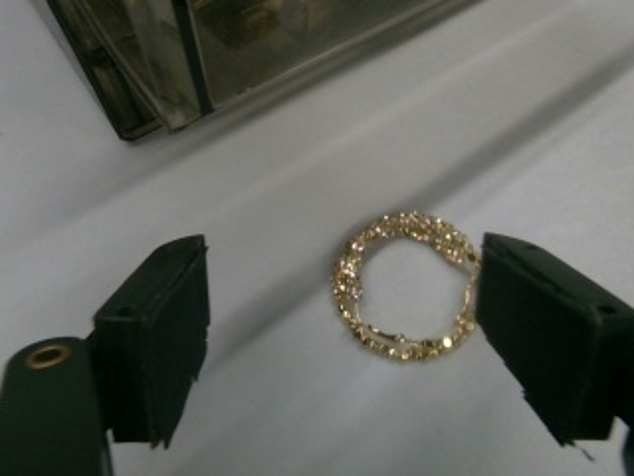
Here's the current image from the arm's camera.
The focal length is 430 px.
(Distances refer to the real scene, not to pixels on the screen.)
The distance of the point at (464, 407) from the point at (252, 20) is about 11 cm.
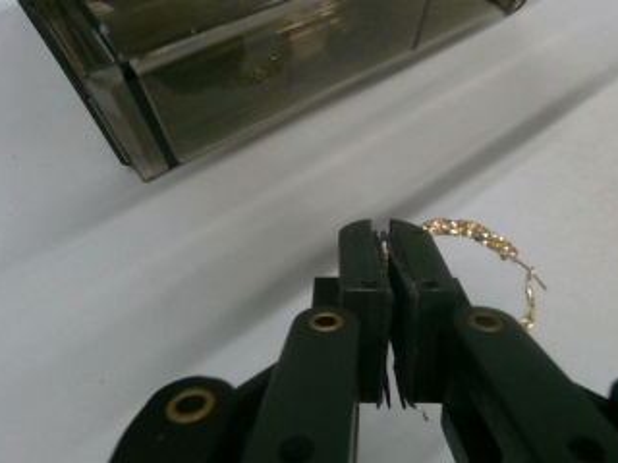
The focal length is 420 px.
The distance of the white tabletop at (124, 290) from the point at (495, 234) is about 14 cm.
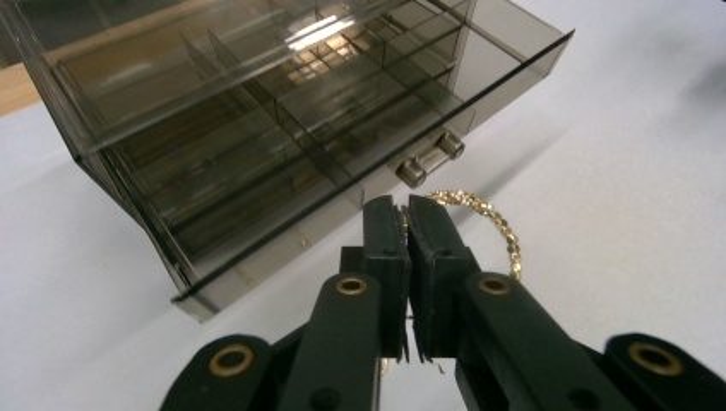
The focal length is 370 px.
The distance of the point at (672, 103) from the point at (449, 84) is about 20 cm.
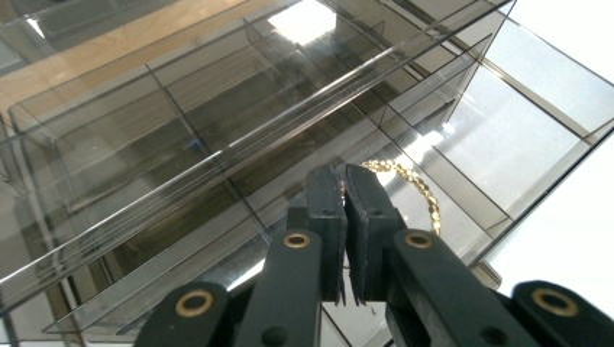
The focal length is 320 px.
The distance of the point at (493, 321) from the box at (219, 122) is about 20 cm.
